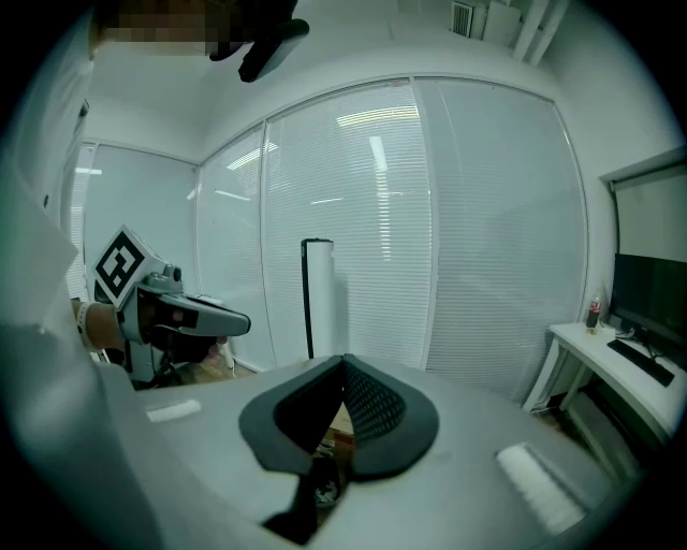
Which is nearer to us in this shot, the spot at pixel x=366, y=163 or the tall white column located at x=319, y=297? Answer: the tall white column located at x=319, y=297
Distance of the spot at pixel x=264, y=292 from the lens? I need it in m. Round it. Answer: roughly 1.21 m
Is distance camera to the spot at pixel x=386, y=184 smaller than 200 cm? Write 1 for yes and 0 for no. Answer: 1
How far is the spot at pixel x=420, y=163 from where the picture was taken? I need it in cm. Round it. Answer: roughly 74 cm
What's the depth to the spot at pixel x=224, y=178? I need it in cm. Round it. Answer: roughly 122 cm
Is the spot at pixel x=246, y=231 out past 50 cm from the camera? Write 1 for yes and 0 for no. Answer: 1
